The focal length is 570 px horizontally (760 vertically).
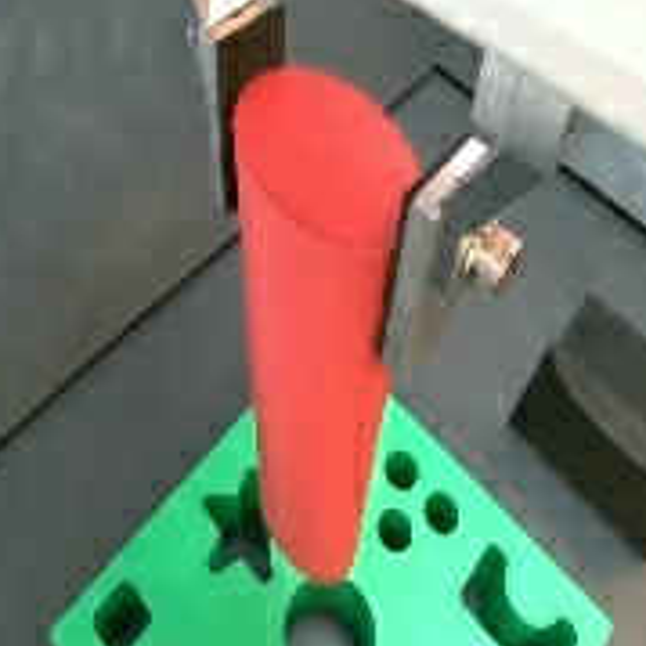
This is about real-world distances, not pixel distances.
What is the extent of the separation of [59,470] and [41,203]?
0.565 ft

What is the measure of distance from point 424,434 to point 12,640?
283mm

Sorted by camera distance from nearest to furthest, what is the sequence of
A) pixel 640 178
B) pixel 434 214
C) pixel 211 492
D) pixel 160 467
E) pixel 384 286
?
pixel 434 214
pixel 384 286
pixel 211 492
pixel 160 467
pixel 640 178

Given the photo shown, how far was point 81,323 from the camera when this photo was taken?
1.421 feet

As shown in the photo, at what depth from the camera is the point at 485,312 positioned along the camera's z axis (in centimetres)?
50.2

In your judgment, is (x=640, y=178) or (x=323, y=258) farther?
(x=640, y=178)

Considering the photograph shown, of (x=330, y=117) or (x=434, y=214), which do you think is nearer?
(x=434, y=214)

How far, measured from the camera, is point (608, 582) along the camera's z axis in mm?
396

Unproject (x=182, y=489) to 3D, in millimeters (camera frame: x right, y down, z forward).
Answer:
(-87, 77, 342)

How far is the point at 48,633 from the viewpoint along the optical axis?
0.34 meters

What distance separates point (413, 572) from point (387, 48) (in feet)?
1.59

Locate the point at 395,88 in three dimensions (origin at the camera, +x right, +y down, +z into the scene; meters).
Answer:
(0.078, -0.193, 0.639)

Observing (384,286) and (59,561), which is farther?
(59,561)

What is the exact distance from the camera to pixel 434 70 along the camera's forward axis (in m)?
0.66

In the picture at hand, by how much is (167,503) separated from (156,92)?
0.33 metres

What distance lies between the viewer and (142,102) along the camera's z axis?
0.54 metres

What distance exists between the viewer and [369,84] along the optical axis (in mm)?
637

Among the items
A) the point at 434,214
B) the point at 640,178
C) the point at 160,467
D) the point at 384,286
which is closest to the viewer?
the point at 434,214

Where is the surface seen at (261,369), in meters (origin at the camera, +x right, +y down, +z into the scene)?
(-0.018, 0.011, 0.167)

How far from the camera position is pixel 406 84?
643 mm

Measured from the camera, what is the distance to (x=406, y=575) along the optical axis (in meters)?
0.33

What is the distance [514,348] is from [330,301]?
0.39 m

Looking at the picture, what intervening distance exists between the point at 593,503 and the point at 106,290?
392mm
